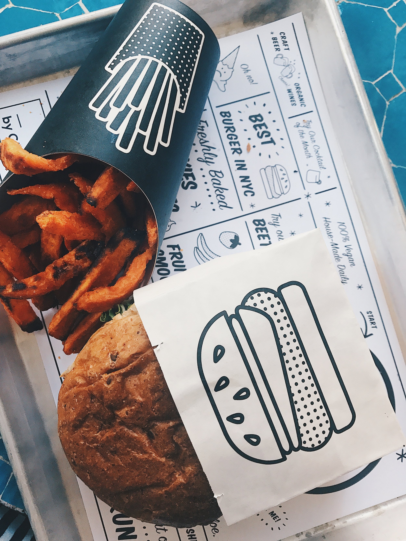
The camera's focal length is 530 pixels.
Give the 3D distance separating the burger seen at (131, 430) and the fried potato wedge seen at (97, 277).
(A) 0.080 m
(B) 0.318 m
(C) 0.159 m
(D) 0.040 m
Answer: (A) 0.080 m
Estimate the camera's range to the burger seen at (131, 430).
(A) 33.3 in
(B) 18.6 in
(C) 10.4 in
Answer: (C) 10.4 in
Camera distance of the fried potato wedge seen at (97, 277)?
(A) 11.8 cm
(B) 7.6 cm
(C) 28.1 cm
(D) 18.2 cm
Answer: (C) 28.1 cm
